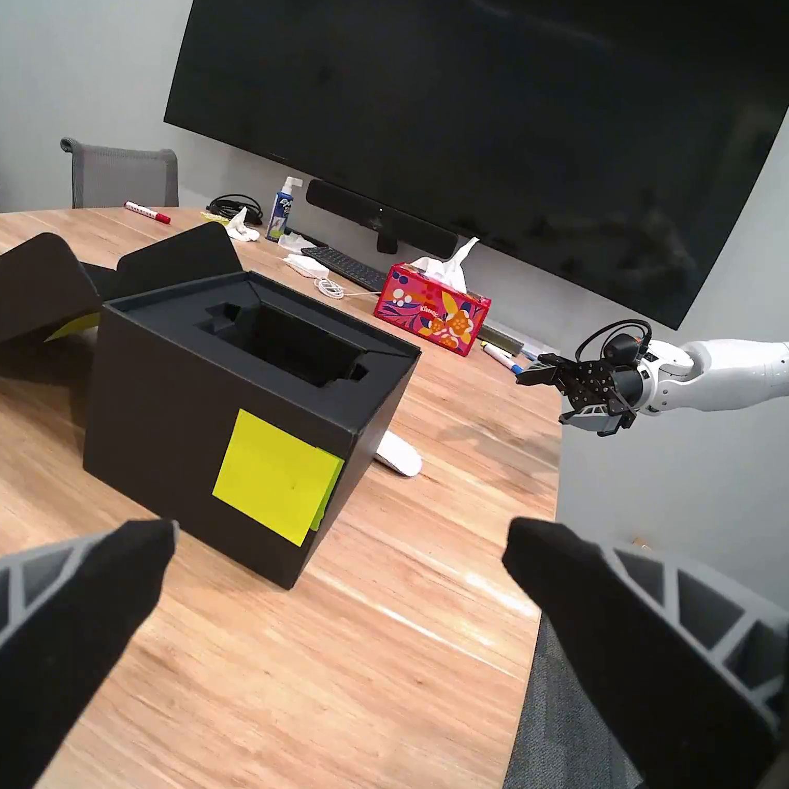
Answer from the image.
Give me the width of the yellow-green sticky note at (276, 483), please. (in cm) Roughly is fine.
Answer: 8
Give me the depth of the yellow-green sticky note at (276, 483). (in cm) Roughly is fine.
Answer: 35
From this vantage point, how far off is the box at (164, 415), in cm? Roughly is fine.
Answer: 36
